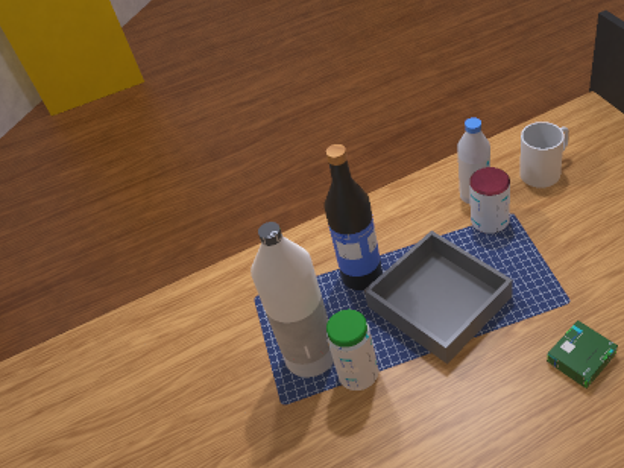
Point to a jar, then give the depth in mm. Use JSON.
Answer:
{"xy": [352, 350], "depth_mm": 1066}

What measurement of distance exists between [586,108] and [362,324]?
806 millimetres

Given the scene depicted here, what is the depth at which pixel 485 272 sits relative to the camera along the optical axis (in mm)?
1222

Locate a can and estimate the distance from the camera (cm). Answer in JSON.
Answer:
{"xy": [489, 199], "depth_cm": 125.2}

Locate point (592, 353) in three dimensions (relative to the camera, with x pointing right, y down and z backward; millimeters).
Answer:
(443, 189, -1082)

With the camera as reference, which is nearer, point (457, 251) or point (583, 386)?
point (583, 386)

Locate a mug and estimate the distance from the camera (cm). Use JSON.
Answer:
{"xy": [542, 161], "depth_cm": 132.7}

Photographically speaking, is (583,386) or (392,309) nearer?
(583,386)

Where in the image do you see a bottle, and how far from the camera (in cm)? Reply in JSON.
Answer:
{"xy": [292, 301], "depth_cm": 104.4}

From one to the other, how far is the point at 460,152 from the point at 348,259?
0.972 ft

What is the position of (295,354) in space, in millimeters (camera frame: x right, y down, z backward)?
(-23, 189, -1145)

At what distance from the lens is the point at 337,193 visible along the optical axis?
1.14 metres

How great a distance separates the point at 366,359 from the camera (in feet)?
3.60

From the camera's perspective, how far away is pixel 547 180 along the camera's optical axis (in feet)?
4.47

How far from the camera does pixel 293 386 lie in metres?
1.19

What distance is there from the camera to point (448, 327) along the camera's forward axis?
119.7 centimetres

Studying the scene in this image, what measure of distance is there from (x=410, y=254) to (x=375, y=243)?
0.07 m

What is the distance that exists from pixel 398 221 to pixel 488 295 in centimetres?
25.3

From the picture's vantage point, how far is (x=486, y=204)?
1262mm

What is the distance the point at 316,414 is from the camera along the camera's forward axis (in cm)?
114.4
